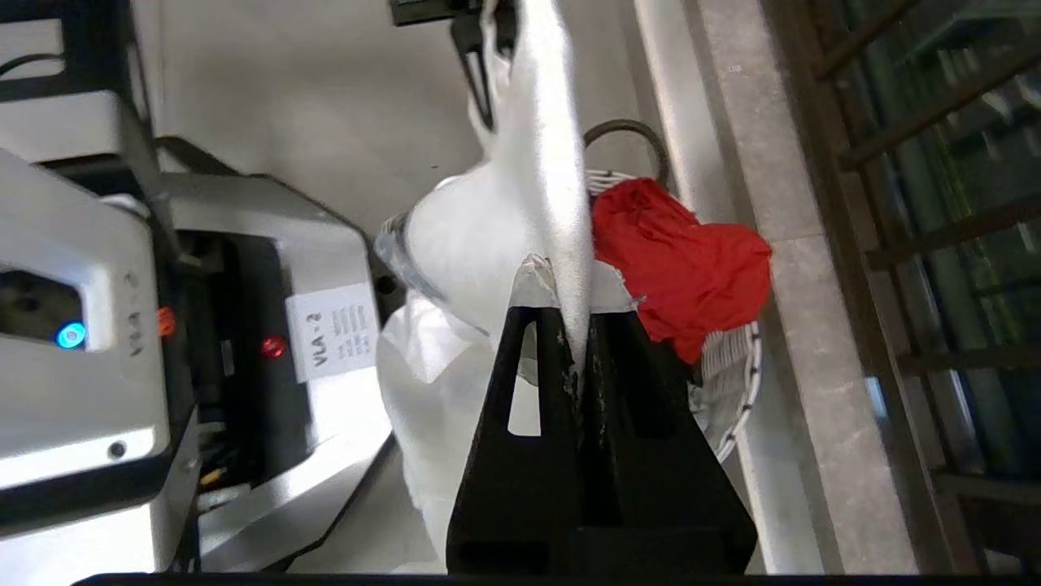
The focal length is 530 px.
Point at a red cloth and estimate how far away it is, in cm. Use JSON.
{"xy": [692, 265], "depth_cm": 55.3}
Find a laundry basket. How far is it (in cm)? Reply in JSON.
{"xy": [720, 400], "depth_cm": 61.1}
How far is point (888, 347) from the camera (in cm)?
60.3
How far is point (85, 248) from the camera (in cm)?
35.2
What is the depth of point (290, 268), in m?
0.641
